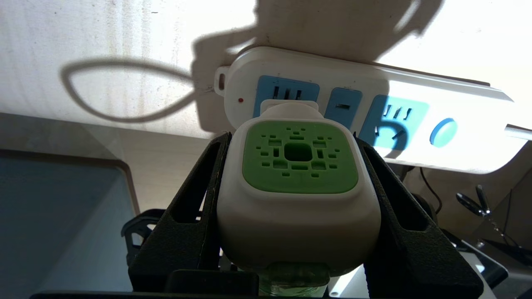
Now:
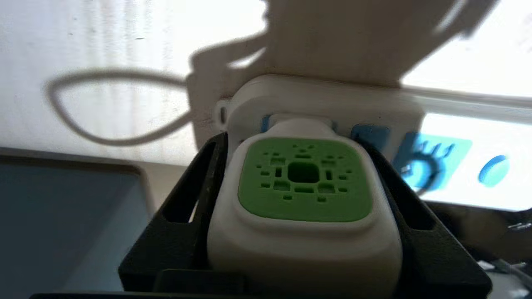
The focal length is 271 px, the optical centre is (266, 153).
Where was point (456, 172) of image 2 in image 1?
[414, 135]
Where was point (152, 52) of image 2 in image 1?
[165, 24]
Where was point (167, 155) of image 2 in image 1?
[169, 123]
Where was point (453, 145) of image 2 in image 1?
[410, 109]
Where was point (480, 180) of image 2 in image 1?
[431, 141]
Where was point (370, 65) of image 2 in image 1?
[345, 43]
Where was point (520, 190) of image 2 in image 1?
[463, 151]
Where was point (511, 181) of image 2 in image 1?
[456, 142]
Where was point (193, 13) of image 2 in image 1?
out of view
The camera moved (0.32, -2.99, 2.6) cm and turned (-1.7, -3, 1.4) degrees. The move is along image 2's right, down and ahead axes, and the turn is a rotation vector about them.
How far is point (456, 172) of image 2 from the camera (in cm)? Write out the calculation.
In image 1: (414, 135)
Lens distortion: small
Corrected for the turn = (414, 135) rotated by (1.7, 3, -1.4) degrees = (433, 122)
Parallax in y = 122 - 172 = -50 px
Pixels from centre = 122 - 153 = -31 px
Depth = (focal length · move down - pixels from centre · move ahead) / parallax = (271 · (-2.99) - (-31) · 2.6) / (-50) = (-810.29 - (-80.6)) / (-50) = -729.69 / (-50) = 14.6 cm
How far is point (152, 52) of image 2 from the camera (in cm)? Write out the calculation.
In image 1: (165, 24)
Lens distortion: small
Corrected for the turn = (165, 24) rotated by (1.7, 3, -1.4) degrees = (176, 19)
Parallax in y = 19 - 52 = -33 px
Pixels from centre = 19 - 153 = -134 px
Depth = (focal length · move down - pixels from centre · move ahead) / parallax = (271 · (-2.99) - (-134) · 2.6) / (-33) = (-810.29 - (-348.4)) / (-33) = -461.89 / (-33) = 14.0 cm
